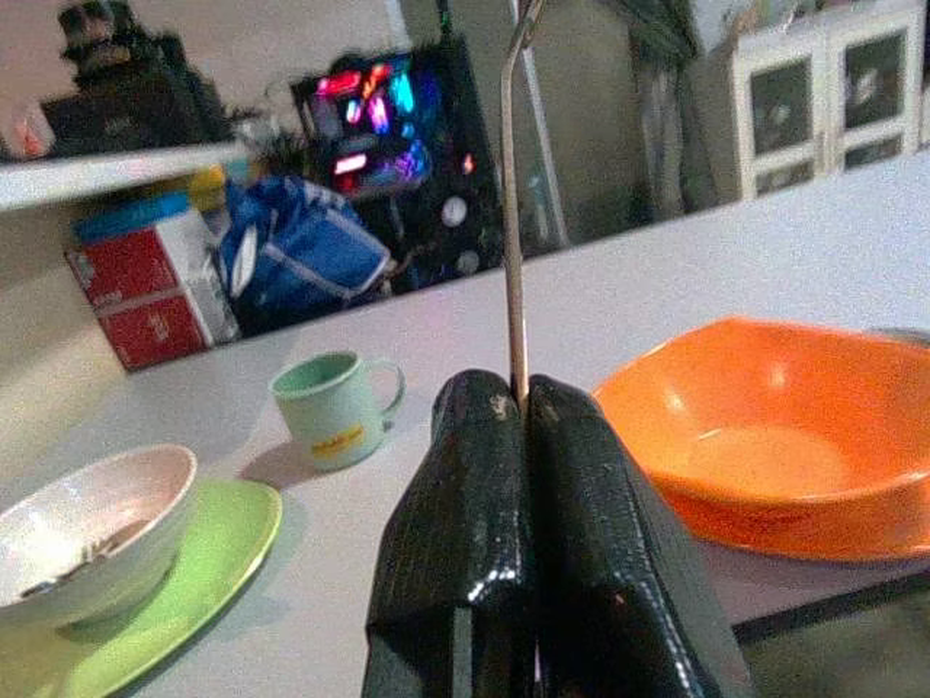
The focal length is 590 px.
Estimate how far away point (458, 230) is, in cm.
114.5
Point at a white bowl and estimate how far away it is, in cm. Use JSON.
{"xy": [87, 524], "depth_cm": 41.5}
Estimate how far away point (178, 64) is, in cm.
108.9
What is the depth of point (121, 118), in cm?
100.7
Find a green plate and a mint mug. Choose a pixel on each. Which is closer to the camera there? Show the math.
Green plate: at (205, 566), depth ≈ 38.7 cm
Mint mug: at (332, 409), depth ≈ 44.9 cm
Compare the depths: 38.7 < 44.9
Answer: green plate
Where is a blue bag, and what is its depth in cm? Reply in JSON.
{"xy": [291, 255], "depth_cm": 94.3}
